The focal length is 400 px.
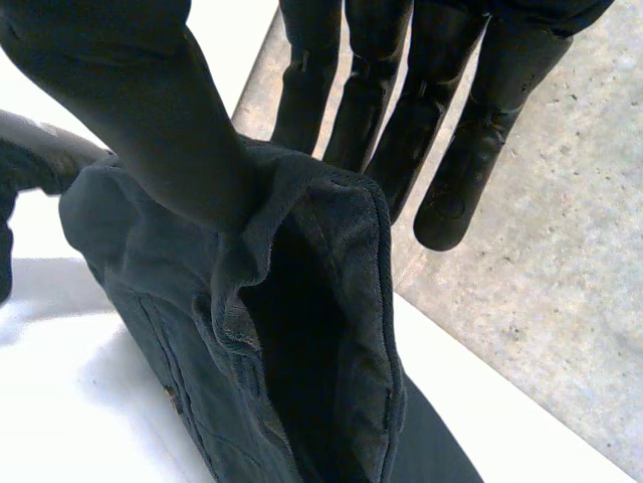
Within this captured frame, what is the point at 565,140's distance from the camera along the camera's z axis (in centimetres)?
60.3

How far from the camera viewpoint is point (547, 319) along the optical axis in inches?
24.45

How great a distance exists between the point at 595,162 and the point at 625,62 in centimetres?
14.3

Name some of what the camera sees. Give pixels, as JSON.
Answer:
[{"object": "shorts", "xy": [301, 362]}]

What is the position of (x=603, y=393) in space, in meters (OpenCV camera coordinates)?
(0.424, 0.231, 0.582)

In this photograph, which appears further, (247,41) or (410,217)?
(247,41)

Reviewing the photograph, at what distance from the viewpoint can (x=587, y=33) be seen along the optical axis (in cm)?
58.6

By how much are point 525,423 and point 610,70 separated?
1.717ft

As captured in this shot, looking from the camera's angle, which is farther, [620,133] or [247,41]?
[247,41]

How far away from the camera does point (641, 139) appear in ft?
1.812

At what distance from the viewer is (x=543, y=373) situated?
0.626 metres

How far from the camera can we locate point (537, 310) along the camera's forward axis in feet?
2.063

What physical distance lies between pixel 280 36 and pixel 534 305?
2.534 feet

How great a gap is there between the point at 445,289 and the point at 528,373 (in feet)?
0.610

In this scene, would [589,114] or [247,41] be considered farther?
[247,41]

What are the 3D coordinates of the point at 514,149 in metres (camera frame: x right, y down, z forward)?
(0.322, -0.145, 0.643)

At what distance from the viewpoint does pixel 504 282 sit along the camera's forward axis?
0.655m

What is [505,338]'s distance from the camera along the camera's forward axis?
65.5cm
